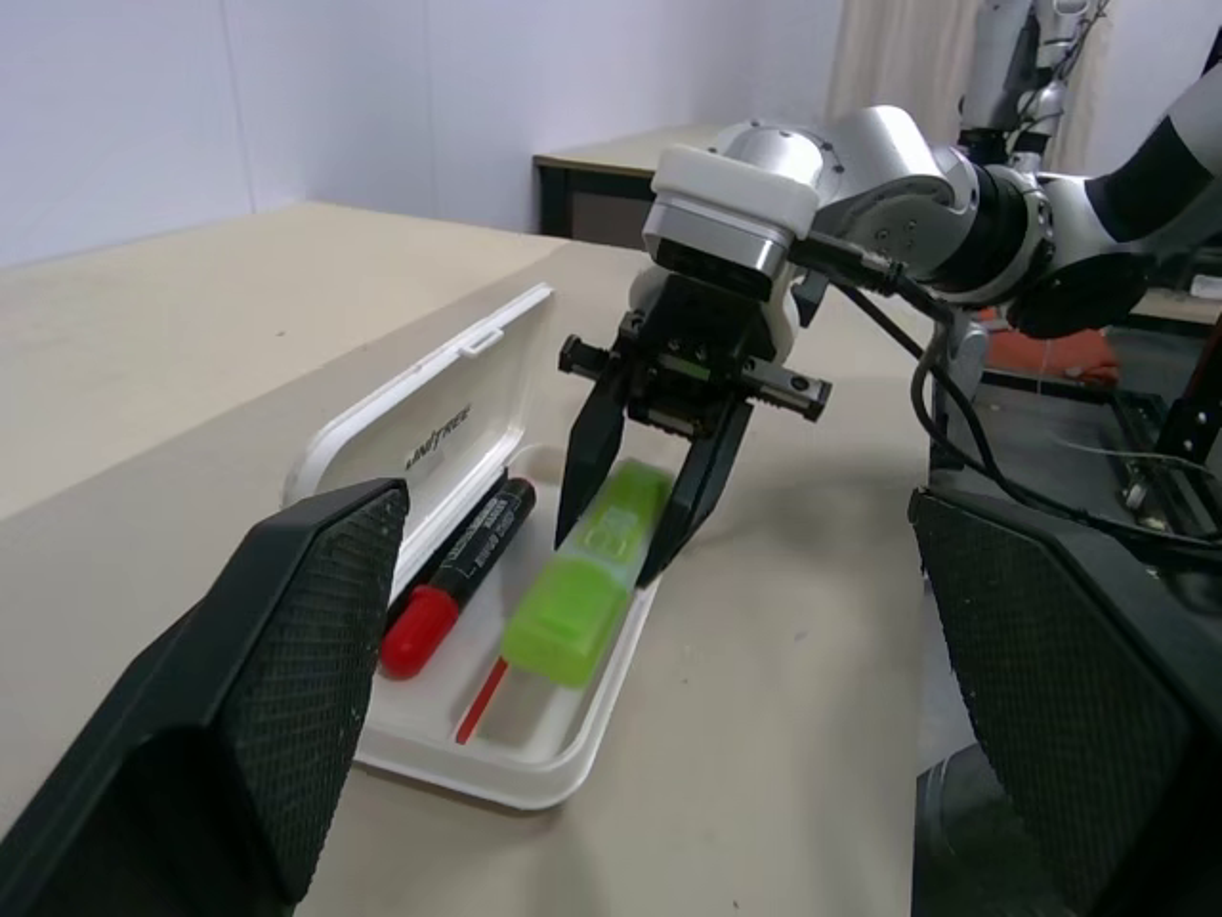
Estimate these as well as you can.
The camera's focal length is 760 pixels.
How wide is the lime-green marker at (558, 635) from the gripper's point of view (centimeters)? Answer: That'd be about 2.7 cm.
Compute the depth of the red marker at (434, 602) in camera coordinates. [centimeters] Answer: That's 26.7 cm.
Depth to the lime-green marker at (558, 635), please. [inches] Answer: Close to 8.4 in.
